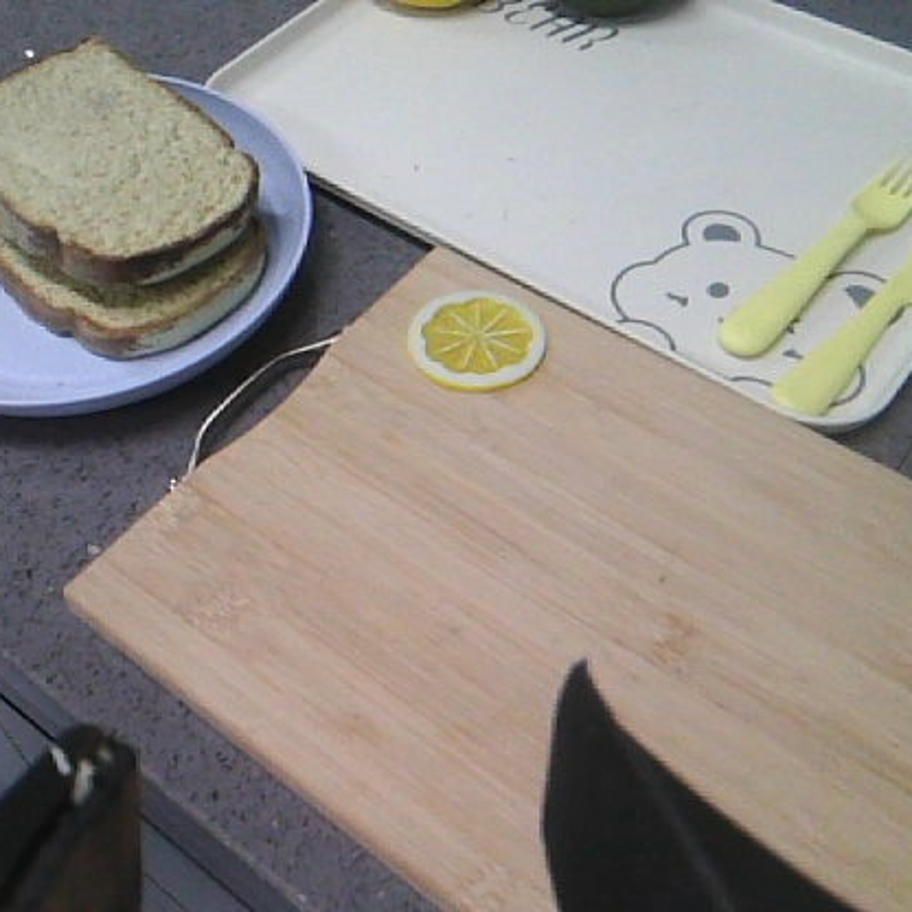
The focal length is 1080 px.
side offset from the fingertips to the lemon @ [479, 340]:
2.6 inches to the right.
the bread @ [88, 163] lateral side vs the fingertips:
Left.
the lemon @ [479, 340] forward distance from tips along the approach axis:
14.0 inches.
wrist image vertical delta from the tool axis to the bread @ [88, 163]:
1.7 inches up.
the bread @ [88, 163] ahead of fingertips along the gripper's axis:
15.8 inches.
